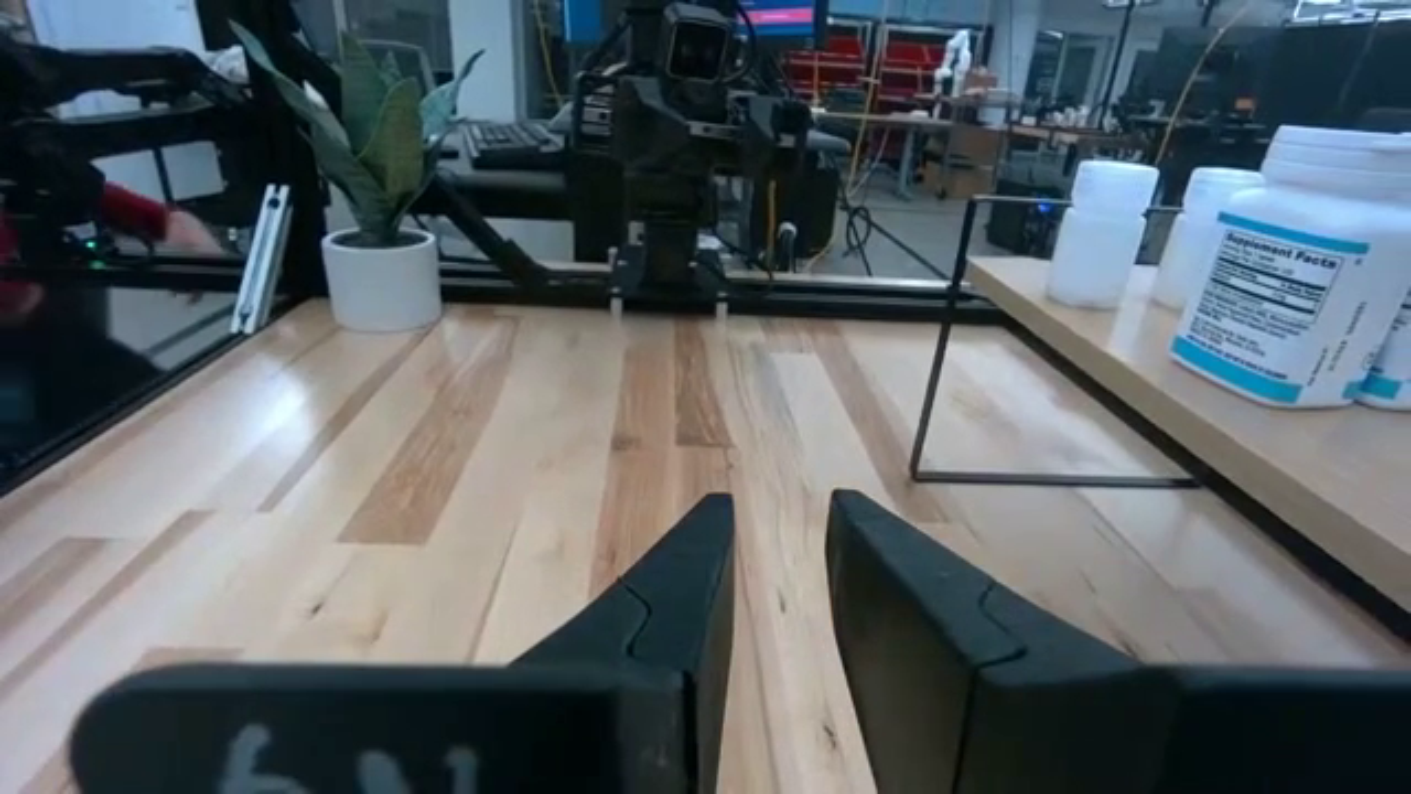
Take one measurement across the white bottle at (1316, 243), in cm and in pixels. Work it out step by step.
Physical span ≈ 8.4 cm
Edge pixels: (1261, 400), (1357, 132)
Span in pixels = √((1357 − 1261)² + (400 − 132)²) = 285 px
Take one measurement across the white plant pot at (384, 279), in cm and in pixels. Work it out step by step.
Physical span ≈ 9.8 cm
Edge pixels: (329, 281), (437, 281)
Span in pixels = 437 − 329 = 108 px
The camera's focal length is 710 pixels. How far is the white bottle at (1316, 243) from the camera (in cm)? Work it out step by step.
Distance from the camera = focal length × physical span / span in pixels = 710 × 8.4 / 285 = 20.9 cm
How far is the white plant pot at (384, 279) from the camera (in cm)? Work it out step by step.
Distance from the camera = focal length × physical span / span in pixels = 710 × 9.8 / 108 = 64.4 cm
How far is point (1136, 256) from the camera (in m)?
0.327
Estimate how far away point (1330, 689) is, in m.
0.034
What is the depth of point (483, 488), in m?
0.394
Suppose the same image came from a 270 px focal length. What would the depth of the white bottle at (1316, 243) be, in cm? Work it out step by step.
Distance from the camera = focal length × physical span / span in pixels = 270 × 8.4 / 285 = 8.0 cm
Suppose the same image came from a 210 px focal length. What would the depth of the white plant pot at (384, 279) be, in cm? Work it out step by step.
Distance from the camera = focal length × physical span / span in pixels = 210 × 9.8 / 108 = 19.1 cm
